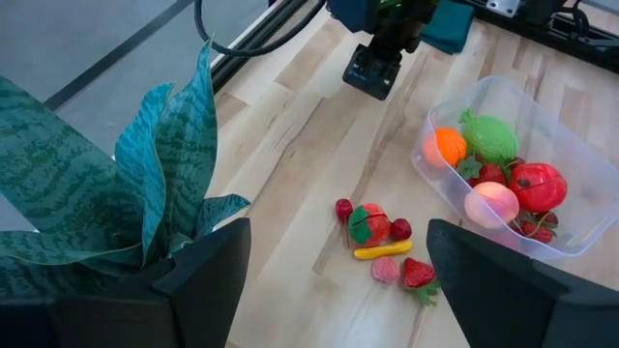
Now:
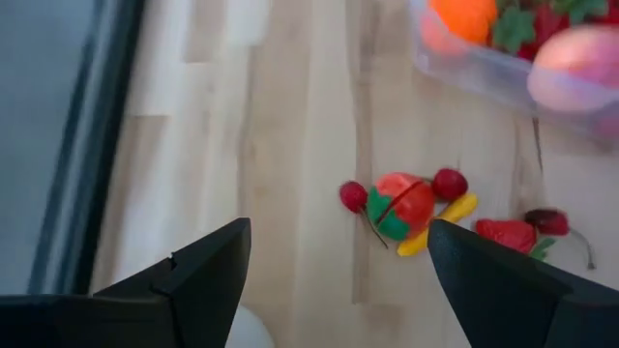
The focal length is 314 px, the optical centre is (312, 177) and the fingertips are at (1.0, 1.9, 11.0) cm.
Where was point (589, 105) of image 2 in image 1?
[489, 223]
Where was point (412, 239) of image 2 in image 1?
[366, 247]
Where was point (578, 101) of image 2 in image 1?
[485, 218]
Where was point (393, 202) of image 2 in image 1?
[369, 216]
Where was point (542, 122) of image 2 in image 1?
[464, 223]
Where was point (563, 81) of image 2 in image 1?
[482, 204]
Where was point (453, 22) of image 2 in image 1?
[442, 148]
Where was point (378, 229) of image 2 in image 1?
[351, 230]
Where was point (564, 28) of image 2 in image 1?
[494, 181]
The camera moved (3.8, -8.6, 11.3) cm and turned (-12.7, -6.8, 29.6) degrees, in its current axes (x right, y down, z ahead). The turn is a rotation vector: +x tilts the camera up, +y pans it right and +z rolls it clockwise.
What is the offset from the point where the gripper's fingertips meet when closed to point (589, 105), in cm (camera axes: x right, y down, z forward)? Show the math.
Same point in image 1: (489, 223)
Lens distortion: small
With the camera's turn undone = (489, 223) rotated by (12.7, 6.8, -29.6) degrees = (527, 43)
Shift in x = 527 - 589 = -62 px
Pixels from centre = 527 - 312 = 215 px
Depth = (focal length * move right - pixels from centre * move ahead) / shift = (314 * 3.8 - 215 * 11.3) / (-62) = (1193.2 - 2429.5) / (-62) = -1236.3 / (-62) = 19.9 cm
Right of the camera ≈ 17.8 cm
Down from the camera ≈ -4.6 cm
From the fingertips = (right, down, depth) - fingertips = (17.8, -4.6, 19.9) - (1.0, 1.9, 11.0) = (16.8, -6.5, 8.9) cm
Would the fingertips close on that exact spot? no
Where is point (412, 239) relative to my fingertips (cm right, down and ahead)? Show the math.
Same point in image 1: (366, 247)
Lens distortion: small
With the camera's turn undone = (366, 247) rotated by (12.7, 6.8, -29.6) degrees = (413, 135)
Shift in y = 135 - 239 = -104 px
Pixels from centre = 135 - 177 = -42 px
Depth = (focal length * move down - pixels from centre * move ahead) / shift = (314 * (-8.6) - (-42) * 11.3) / (-104) = (-2700.4 - (-474.6)) / (-104) = -2225.8 / (-104) = 21.4 cm
Right of the camera = (x - centre x) * depth / focal length = (412 - 312) * 21.4 / 314 = 6.8 cm
Down from the camera = (y - centre y) * depth / focal length = (239 - 177) * 21.4 / 314 = 4.2 cm
From the fingertips = (right, down, depth) - fingertips = (6.8, 4.2, 21.4) - (1.0, 1.9, 11.0) = (5.8, 2.3, 10.4) cm
Would the fingertips close on that exact spot? no
